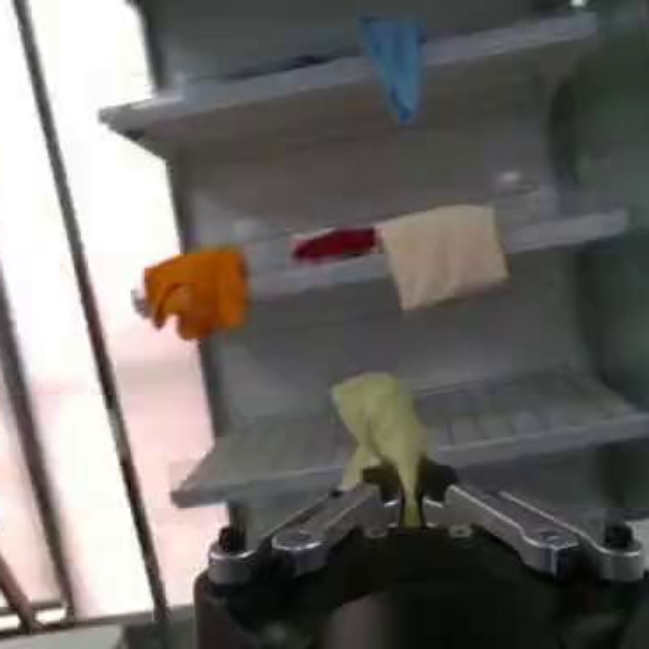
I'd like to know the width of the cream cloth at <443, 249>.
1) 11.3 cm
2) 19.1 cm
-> 2
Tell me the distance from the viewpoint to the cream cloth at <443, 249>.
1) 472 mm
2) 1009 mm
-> 2
